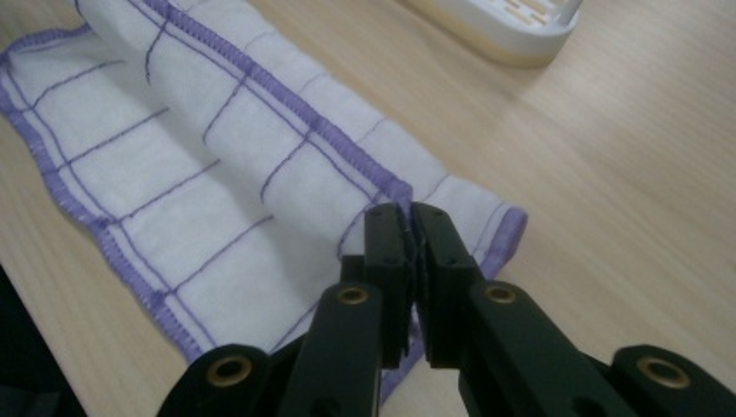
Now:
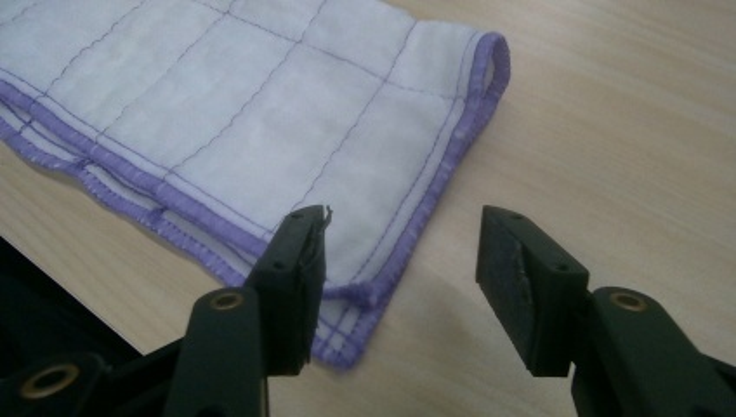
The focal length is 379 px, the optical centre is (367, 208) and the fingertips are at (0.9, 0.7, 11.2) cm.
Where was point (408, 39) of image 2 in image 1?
[439, 186]
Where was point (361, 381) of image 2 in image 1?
out of view
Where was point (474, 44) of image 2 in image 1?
[503, 211]
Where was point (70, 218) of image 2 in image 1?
[76, 273]
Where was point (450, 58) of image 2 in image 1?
[477, 213]
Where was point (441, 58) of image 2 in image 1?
[469, 210]
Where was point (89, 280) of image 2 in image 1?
[73, 344]
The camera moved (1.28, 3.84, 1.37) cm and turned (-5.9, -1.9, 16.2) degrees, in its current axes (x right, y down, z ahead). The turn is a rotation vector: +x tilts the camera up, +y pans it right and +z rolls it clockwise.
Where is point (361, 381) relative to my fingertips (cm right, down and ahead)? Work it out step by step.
Same point in image 1: out of view, so can't triangulate
Depth ~ 12.0 cm
Right of the camera = (x - centre x) * depth / focal length = (361 - 367) * 12.0 / 379 = -0.2 cm
Down from the camera = (y - centre y) * depth / focal length = (381 - 208) * 12.0 / 379 = 5.5 cm
Offset = (right, down, depth) - fingertips = (-0.2, 5.5, 12.0) - (0.9, 0.7, 11.2) = (-1.1, 4.8, 0.8) cm
Between the fingers? no
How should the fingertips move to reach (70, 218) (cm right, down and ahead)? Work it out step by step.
Same point in image 1: (76, 273)
Lens distortion: small
With the camera's turn undone = (76, 273) rotated by (5.9, 1.9, -16.2) degrees = (124, 306)
Shift in y = 306 - 218 = 88 px
Pixels from centre = 306 - 208 = 98 px
Depth = (focal length * move down - pixels from centre * move ahead) / shift = (379 * 3.84 - 98 * 1.37) / 88 = (1455.36 - 134.26) / 88 = 1321.1 / 88 = 15.0 cm
Right of the camera ~ -11.9 cm
Down from the camera ~ 0.4 cm
Offset = (right, down, depth) - fingertips = (-11.9, 0.4, 15.0) - (0.9, 0.7, 11.2) = (-12.8, -0.3, 3.8) cm
Between the fingers? no
